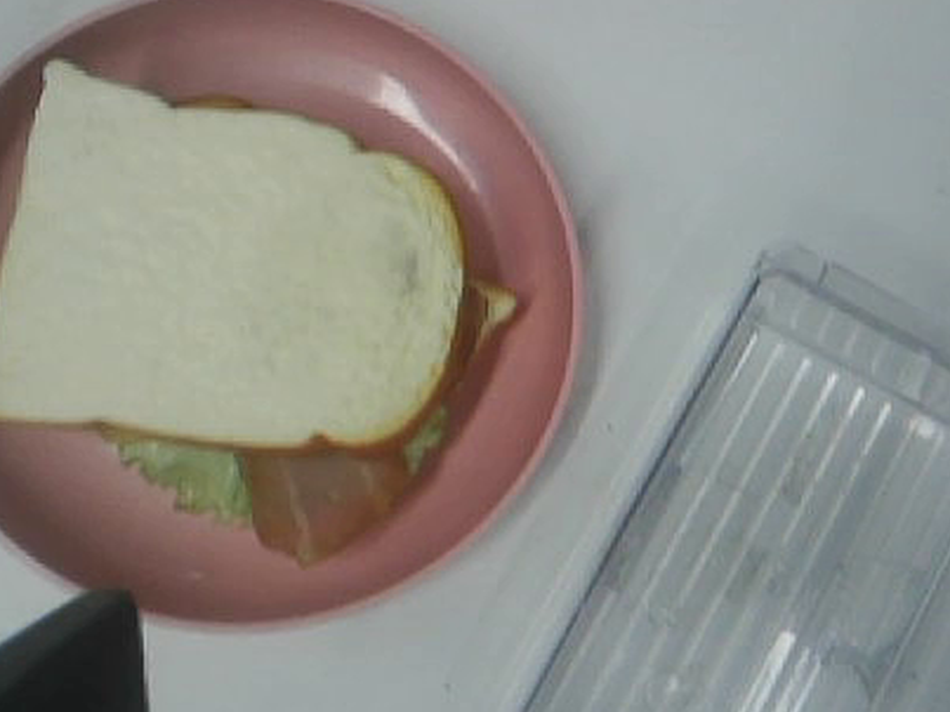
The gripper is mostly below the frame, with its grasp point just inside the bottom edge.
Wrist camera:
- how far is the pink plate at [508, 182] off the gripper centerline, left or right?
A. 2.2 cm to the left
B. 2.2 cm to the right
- A
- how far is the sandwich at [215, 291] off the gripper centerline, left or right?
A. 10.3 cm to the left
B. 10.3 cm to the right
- A
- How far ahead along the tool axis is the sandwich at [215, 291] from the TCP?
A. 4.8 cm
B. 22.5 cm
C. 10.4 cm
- B
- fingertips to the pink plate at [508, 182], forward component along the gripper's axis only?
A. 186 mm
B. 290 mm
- B
